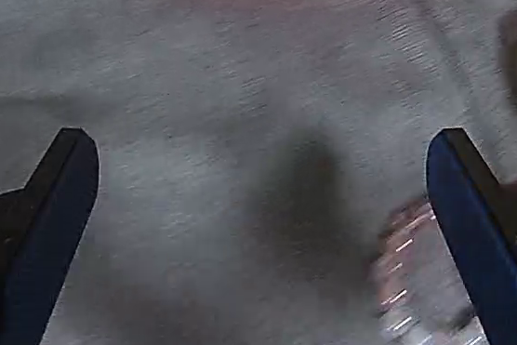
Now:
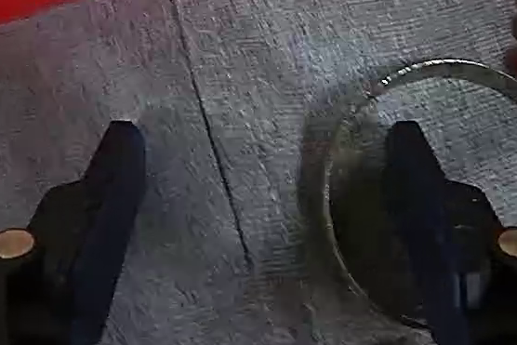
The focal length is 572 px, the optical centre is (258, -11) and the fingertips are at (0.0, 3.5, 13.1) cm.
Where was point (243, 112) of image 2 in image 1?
[460, 21]
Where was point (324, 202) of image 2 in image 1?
out of view
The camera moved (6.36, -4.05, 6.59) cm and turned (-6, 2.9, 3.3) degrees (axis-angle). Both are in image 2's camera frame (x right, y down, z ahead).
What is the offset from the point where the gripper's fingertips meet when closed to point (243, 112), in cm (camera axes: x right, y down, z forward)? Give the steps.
In image 1: (460, 21)
Lens distortion: too large to triangulate
Depth by eye ≈ 12.7 cm
Right of the camera = (x − centre x) × depth ÷ focal length = (243 − 258) × 12.7 ÷ 572 = -0.3 cm
Down from the camera = (y − centre y) × depth ÷ focal length = (112 − (-11)) × 12.7 ÷ 572 = 2.7 cm
Offset = (right, down, depth) − fingertips = (-0.3, 2.7, 12.7) − (0.0, 3.5, 13.1) = (-0.3, -0.8, -0.4) cm
Between the fingers? yes
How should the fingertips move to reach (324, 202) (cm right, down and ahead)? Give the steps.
In image 1: out of view, so can't triangulate
Depth by eye ≈ 11.6 cm
Right of the camera ≈ 1.4 cm
Down from the camera ≈ 4.6 cm
Offset = (right, down, depth) − fingertips = (1.4, 4.6, 11.6) − (0.0, 3.5, 13.1) = (1.4, 1.1, -1.5) cm
Between the fingers? yes
